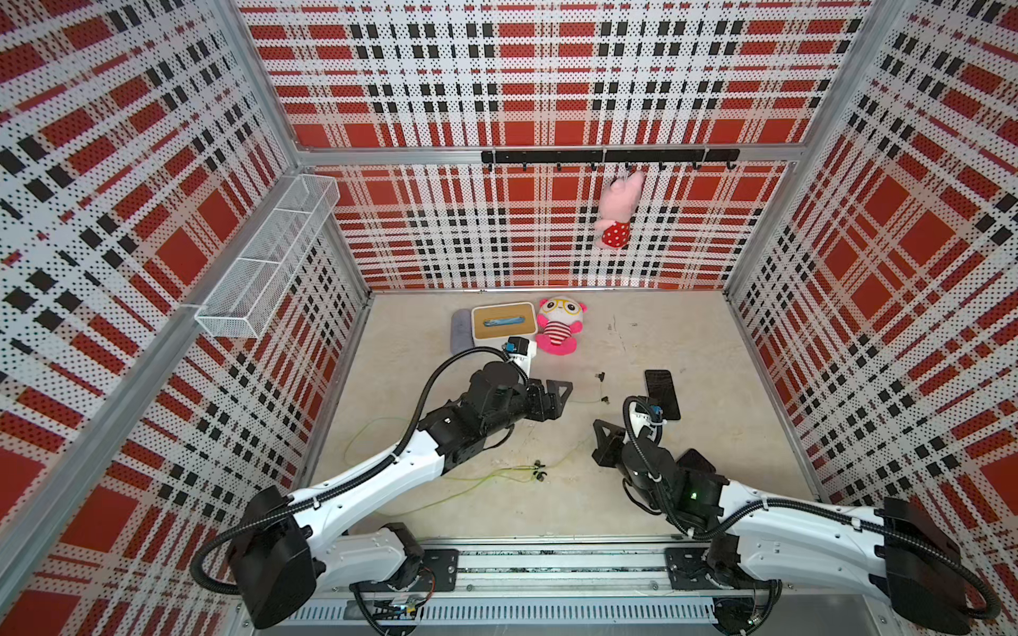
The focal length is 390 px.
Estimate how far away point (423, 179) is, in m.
0.984
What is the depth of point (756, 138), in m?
0.901
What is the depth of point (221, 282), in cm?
66.2
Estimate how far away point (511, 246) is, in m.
1.171
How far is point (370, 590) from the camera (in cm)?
72.5
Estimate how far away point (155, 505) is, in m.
0.582
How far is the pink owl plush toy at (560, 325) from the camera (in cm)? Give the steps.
Physical size ≈ 12.3 cm
Opposite edges: (538, 323), (582, 327)
Size in the image = √((582 - 538)² + (327 - 323)²) = 44 px
Distance = focal length × physical size / size in the image = 390 × 12.3 / 44 = 109.0 cm
